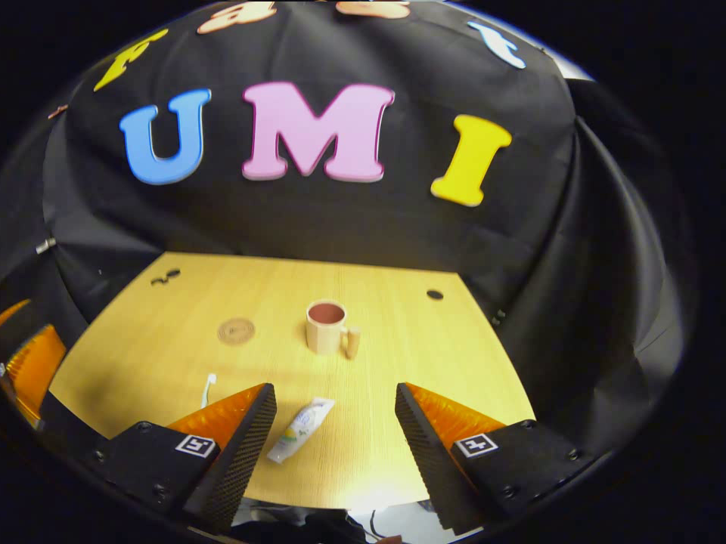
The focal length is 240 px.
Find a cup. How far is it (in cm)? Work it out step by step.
Location: (324, 312)
Endpoints: (306, 324), (359, 331)
Apparent size = sqrt((359 - 306)^2 + (331 - 324)^2) = 53 px
Actual size: about 9.8 cm
Depth = focal length * actual size / apparent size = 240 * 9.8 / 53 = 44.4 cm
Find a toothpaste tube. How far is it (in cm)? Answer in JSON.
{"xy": [308, 420], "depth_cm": 32.9}
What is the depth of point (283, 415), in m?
0.349
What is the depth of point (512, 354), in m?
0.652
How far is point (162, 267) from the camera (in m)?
0.719
